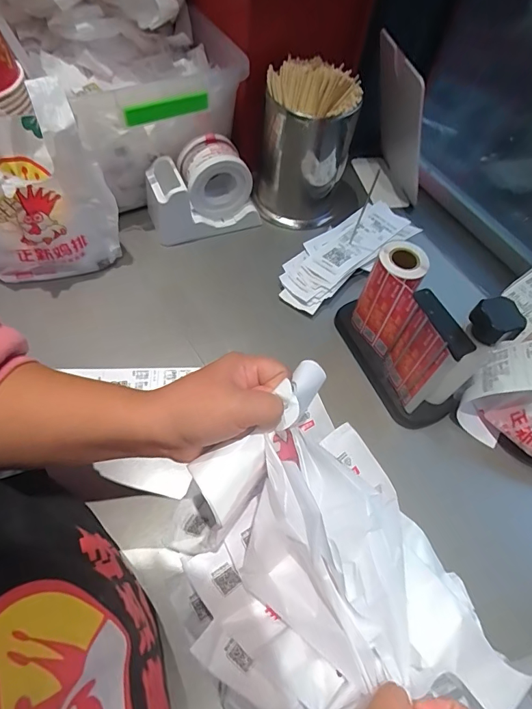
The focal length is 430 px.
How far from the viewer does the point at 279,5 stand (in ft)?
1.725

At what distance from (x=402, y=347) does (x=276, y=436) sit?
0.737 ft

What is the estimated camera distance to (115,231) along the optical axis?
0.540 metres

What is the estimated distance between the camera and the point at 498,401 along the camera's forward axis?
0.487m

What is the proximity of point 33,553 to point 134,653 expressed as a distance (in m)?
0.082

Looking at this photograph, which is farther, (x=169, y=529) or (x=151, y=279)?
(x=151, y=279)

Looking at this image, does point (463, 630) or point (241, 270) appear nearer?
point (463, 630)

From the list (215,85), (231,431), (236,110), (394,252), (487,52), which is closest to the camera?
(231,431)

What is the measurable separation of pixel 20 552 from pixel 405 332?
38.4cm

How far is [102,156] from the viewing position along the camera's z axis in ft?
1.788

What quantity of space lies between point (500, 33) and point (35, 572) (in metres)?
0.900

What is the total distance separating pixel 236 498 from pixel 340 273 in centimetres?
36.3

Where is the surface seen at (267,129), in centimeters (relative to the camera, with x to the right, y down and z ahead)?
(0.2, -31.1, 58.7)

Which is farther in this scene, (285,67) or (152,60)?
(152,60)

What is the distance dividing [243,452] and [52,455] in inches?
5.00

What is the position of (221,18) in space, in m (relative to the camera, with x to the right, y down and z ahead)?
(-0.057, -0.429, 0.542)

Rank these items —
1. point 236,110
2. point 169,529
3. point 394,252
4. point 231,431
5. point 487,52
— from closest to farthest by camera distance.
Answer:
point 231,431
point 169,529
point 394,252
point 236,110
point 487,52

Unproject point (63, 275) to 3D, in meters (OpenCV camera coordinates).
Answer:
(-0.265, -0.103, 0.557)

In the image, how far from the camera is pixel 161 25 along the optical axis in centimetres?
56.9

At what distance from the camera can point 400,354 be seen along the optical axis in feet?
1.538

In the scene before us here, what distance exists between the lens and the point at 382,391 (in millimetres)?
508

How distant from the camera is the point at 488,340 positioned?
0.379 metres

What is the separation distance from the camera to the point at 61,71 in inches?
22.58
